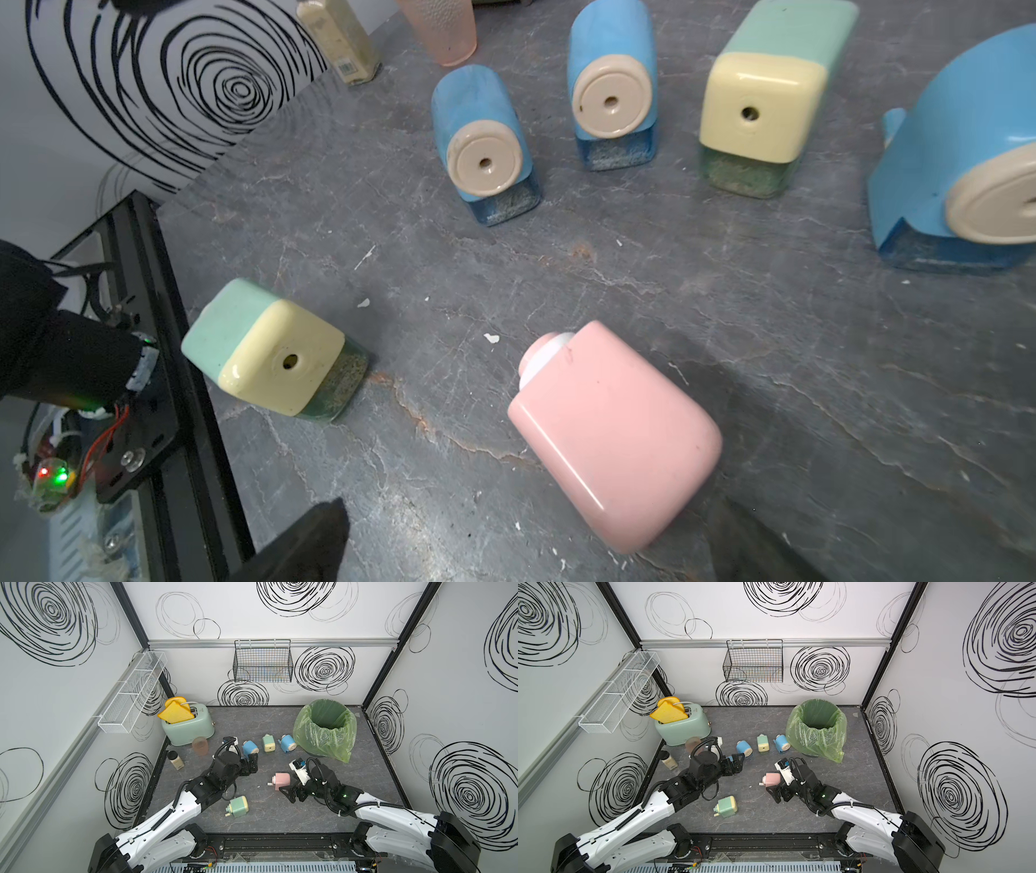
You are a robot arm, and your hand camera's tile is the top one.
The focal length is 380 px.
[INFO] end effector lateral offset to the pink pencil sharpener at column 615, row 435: Right 1 inch.
